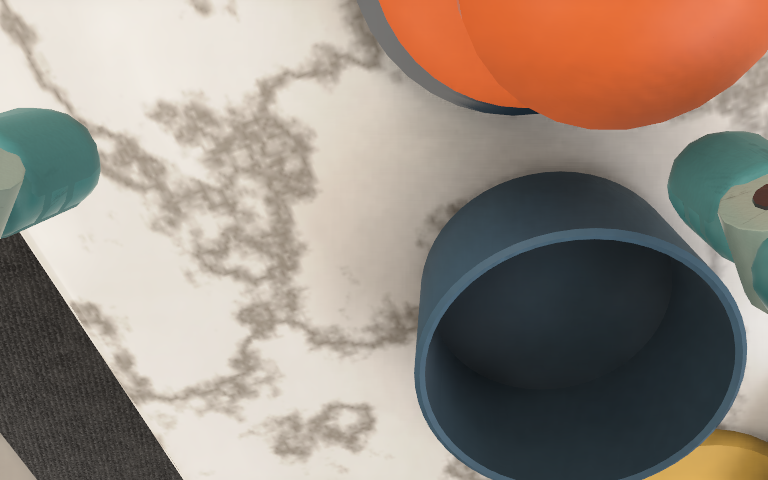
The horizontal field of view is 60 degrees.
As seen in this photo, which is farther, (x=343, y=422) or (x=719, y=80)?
(x=343, y=422)

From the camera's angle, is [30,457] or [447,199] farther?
[30,457]

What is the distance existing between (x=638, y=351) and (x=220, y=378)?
6.03 inches

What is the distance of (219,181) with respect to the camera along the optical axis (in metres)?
0.219

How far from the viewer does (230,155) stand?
0.215 metres

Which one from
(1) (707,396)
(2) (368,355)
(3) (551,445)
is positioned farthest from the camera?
(2) (368,355)

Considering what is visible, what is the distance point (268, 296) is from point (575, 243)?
4.20 inches

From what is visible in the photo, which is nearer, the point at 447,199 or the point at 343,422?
the point at 447,199

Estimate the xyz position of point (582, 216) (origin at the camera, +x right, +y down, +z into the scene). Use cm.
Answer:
(5.1, -0.6, 17.3)

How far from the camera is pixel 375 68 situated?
0.201 metres

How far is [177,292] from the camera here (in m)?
0.239

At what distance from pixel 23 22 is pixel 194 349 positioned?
0.122m

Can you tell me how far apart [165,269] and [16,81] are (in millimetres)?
75

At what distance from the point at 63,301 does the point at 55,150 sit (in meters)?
1.130

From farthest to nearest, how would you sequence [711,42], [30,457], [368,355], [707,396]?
[30,457] > [368,355] > [707,396] > [711,42]

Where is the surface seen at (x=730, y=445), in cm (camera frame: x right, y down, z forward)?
(12.9, 7.7, 25.0)

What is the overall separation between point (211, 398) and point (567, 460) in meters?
0.134

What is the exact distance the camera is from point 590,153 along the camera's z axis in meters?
0.209

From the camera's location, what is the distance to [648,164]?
0.210 metres

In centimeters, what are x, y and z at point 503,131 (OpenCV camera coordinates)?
(3.7, -3.4, 20.7)

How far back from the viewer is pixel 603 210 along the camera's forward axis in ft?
0.581

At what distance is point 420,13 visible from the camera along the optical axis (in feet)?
0.494

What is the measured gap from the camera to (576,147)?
0.208 metres
